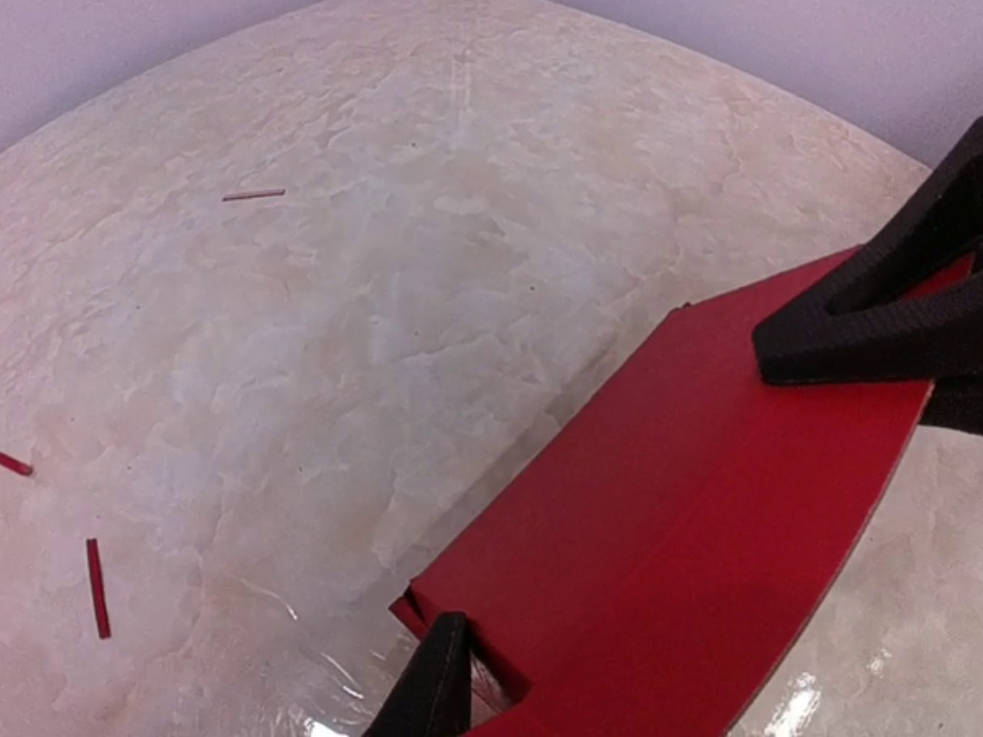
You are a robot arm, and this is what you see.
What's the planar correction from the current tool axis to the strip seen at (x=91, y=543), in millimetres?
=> Go 149 millimetres to the left and 39 millimetres down.
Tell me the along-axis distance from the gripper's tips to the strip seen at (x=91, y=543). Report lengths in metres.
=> 0.044 metres more.
